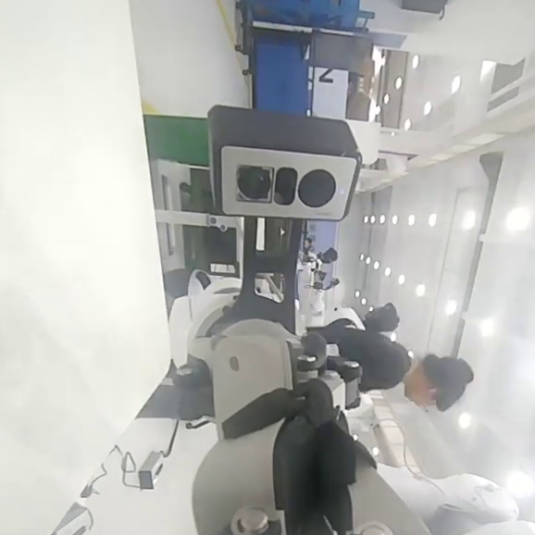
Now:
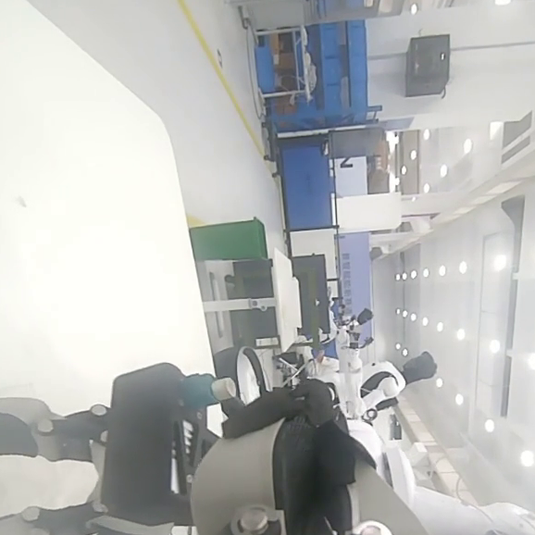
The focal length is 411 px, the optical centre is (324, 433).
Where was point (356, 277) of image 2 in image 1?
hidden
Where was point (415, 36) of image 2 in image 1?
out of view
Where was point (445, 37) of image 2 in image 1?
out of view
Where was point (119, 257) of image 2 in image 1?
[40, 108]
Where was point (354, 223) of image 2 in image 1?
hidden
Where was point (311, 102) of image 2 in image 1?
out of view
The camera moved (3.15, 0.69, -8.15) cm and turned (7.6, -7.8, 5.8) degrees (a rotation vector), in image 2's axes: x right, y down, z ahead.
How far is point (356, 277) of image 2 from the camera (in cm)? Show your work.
Match in image 1: hidden, so can't triangulate
Estimated depth ≈ 644.6 cm
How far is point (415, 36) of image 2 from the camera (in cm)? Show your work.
Match in image 1: out of view, so can't triangulate
Estimated depth ≈ 459.0 cm
